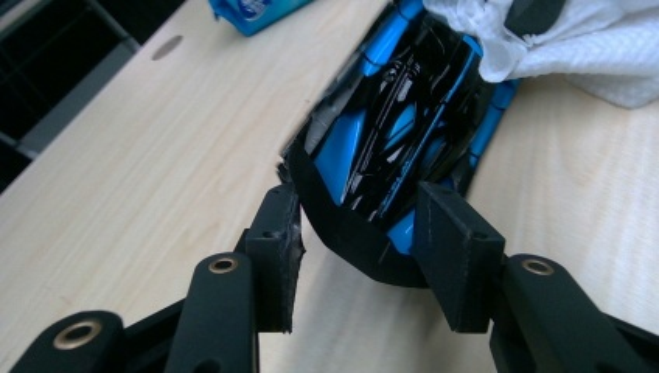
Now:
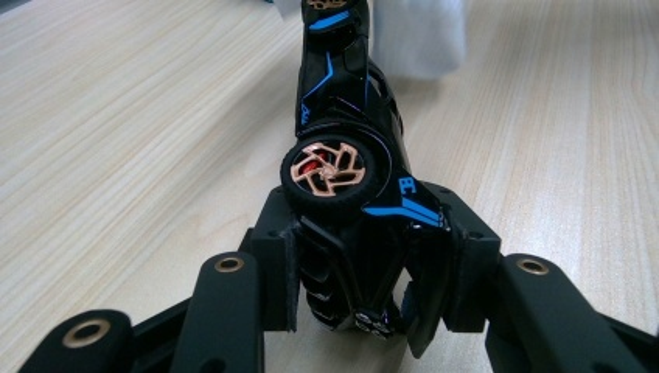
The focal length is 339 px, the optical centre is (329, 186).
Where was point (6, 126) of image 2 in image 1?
[87, 192]
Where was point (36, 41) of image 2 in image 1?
[103, 123]
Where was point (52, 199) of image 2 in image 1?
[109, 237]
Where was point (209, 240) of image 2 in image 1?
[194, 246]
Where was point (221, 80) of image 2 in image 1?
[210, 118]
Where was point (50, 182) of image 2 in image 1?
[108, 225]
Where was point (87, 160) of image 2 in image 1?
[128, 205]
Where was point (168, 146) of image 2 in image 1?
[174, 182]
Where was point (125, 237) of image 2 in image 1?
[147, 254]
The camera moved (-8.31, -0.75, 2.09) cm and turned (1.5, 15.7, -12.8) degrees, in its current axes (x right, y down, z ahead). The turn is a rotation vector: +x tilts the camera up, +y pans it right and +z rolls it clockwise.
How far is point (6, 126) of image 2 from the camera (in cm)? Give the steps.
Match in image 1: (87, 192)
Lens distortion: small
With the camera's turn undone = (87, 192) rotated by (-1.5, -15.7, 12.8) degrees = (-86, 122)
Shift in x = -86 − 6 = -92 px
Pixels from centre = -86 − 329 = -415 px
Depth = (focal length × move right − pixels from centre × move ahead) / shift = (339 × (-8.31) − (-415) × 2.09) / (-92) = (-2817.09 − (-867.35)) / (-92) = -1949.74 / (-92) = 21.2 cm
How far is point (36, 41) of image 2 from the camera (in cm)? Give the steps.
Match in image 1: (103, 123)
Lens distortion: small
With the camera's turn undone = (103, 123) rotated by (-1.5, -15.7, 12.8) degrees = (-36, 44)
Shift in x = -36 − 36 = -72 px
Pixels from centre = -36 − 329 = -365 px
Depth = (focal length × move right − pixels from centre × move ahead) / shift = (339 × (-8.31) − (-365) × 2.09) / (-72) = (-2817.09 − (-762.85)) / (-72) = -2054.24 / (-72) = 28.5 cm
